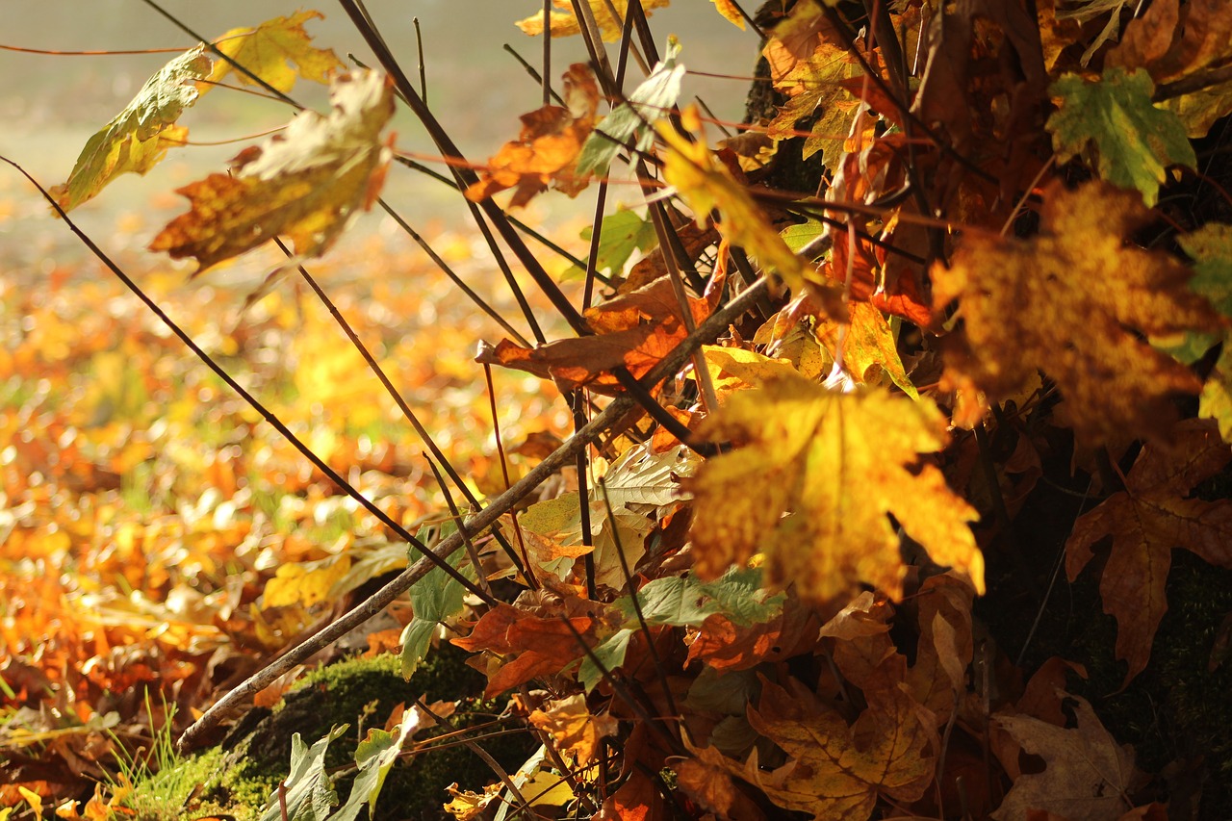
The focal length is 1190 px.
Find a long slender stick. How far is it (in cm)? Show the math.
Position in the image: (472, 524)
Edges: (181, 751), (762, 288)
Size in pixels = sqrt((762 - 181)^2 + (751 - 288)^2) = 743 px
Real size ≈ 42.1 cm
Depth = focal length * real size / size in pixels = 1190 * 42.1 / 743 = 67.4 cm
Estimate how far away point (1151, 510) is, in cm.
68.9
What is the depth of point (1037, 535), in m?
0.78
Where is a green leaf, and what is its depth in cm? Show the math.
Position in the image: (137, 131)
Edges: (62, 207), (208, 58)
Size in pixels = sqrt((208 - 62)^2 + (207 - 58)^2) = 209 px
Real size ≈ 12.2 cm
Depth = focal length * real size / size in pixels = 1190 * 12.2 / 209 = 69.5 cm
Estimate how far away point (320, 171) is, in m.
0.48
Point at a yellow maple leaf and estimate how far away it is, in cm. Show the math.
Position in the image: (1076, 315)
Edges: (955, 255), (1201, 386)
Size in pixels = sqrt((1201 - 955)^2 + (386 - 255)^2) = 279 px
Real size ≈ 11.2 cm
Depth = focal length * real size / size in pixels = 1190 * 11.2 / 279 = 47.8 cm
